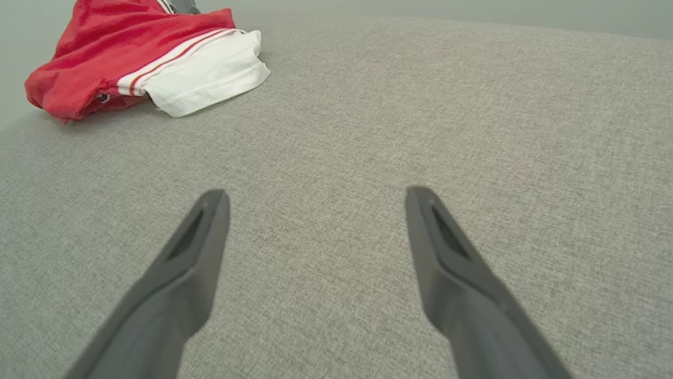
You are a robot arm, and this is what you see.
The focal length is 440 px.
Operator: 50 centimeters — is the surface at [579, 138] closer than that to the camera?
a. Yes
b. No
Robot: a
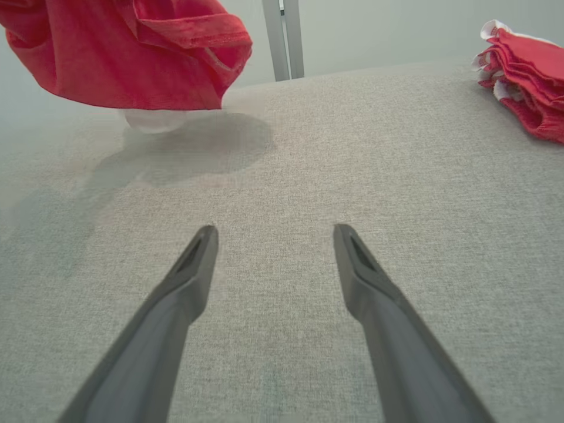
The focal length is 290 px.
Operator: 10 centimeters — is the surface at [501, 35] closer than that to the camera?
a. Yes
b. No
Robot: b
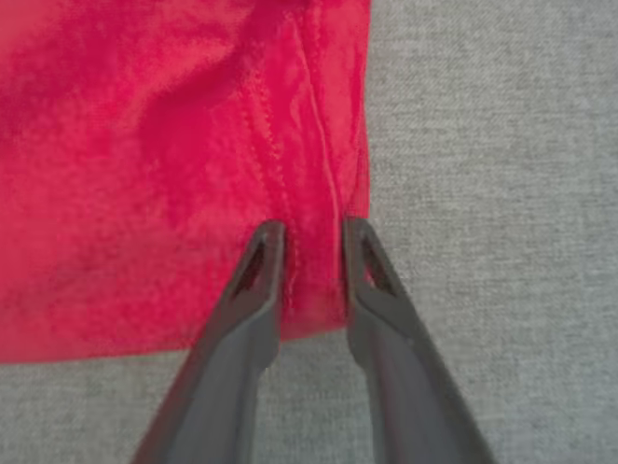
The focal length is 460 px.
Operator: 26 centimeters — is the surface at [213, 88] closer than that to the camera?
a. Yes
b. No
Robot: a
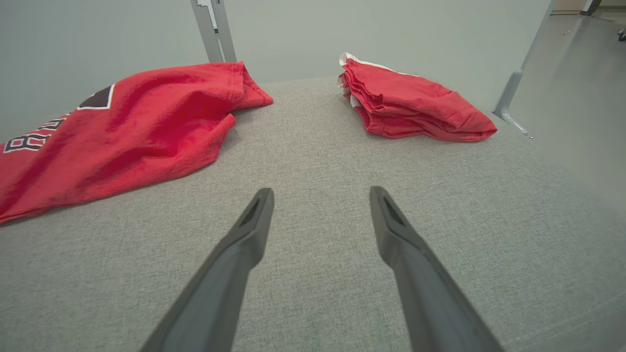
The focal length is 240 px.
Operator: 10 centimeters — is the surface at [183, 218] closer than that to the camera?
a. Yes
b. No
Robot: b
